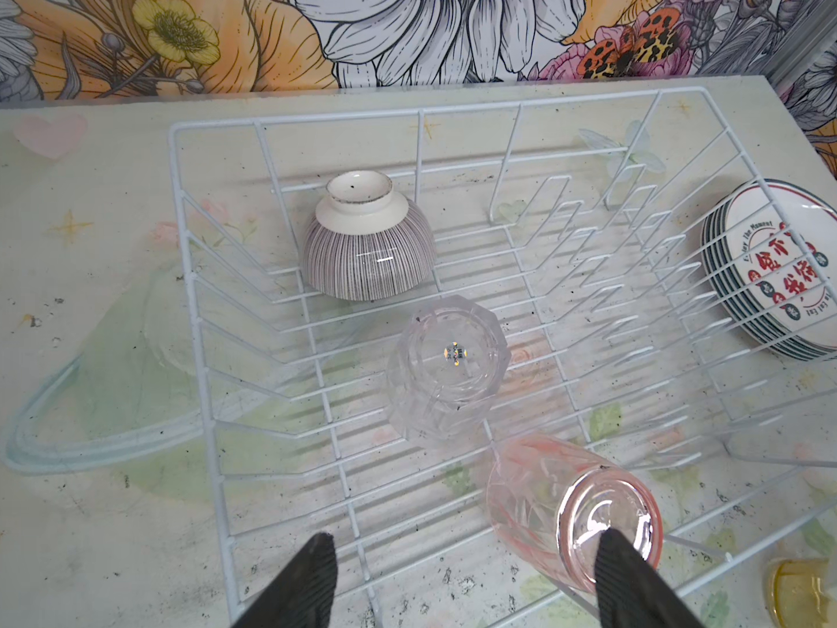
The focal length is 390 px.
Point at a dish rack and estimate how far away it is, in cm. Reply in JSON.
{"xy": [565, 205], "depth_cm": 43.3}
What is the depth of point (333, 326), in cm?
33.3
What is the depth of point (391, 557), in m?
0.282
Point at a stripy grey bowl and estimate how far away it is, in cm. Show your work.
Location: (369, 256)
Edges: (368, 171), (368, 300)
Size in pixels = 300 - 171 = 129 px
True size ≈ 9.3 cm
Depth = focal length · true size / size in pixels = 390 · 9.3 / 129 = 28.1 cm
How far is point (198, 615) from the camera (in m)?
0.248
